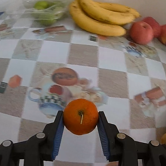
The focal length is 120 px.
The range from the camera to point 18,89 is 20 centimeters.
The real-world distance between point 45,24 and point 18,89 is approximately 20 centimeters.
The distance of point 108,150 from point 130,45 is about 30 centimeters.
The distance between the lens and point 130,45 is 29 centimeters.
